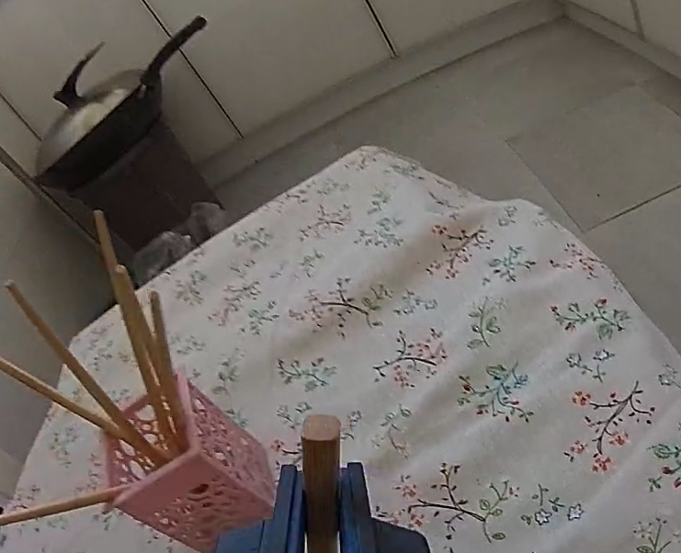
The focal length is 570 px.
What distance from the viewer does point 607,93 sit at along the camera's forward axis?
954 millimetres

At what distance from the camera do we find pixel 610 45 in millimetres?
1066

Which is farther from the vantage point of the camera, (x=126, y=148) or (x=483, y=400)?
(x=126, y=148)

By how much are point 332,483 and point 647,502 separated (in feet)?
0.755

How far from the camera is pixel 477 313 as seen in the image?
15.42 inches

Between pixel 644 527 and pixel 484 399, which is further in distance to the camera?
pixel 484 399

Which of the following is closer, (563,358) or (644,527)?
(644,527)

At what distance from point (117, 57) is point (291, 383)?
999 millimetres

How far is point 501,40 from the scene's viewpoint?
1253mm

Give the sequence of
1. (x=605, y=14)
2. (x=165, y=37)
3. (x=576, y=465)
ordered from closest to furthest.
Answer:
(x=576, y=465) < (x=605, y=14) < (x=165, y=37)

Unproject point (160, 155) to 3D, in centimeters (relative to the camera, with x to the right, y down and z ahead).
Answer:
(-34.4, -23.9, 104.1)

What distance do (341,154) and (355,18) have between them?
315 millimetres

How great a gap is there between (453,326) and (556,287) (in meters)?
0.079

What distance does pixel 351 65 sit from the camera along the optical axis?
1245 millimetres

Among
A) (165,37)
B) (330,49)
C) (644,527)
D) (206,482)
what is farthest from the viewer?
(330,49)

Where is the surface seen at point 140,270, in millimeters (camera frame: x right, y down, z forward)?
(-344, -15, 934)

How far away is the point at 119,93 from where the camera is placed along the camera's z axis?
951 millimetres

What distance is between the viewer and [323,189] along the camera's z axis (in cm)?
59.3

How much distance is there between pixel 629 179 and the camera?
0.782 meters

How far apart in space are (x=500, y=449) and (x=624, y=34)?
1008 mm

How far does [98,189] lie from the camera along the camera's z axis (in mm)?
1011

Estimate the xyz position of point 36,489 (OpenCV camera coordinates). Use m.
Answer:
(-0.318, 0.214, 0.497)

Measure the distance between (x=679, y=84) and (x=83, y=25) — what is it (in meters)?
1.203
